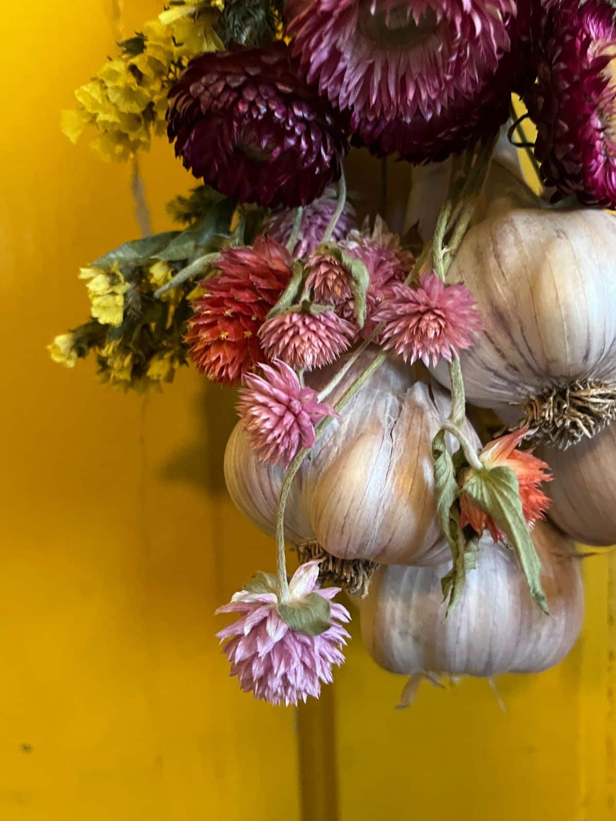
Q1. Range to the yellow dried flower seen at (140, 82) in inches?
A1. 9.2

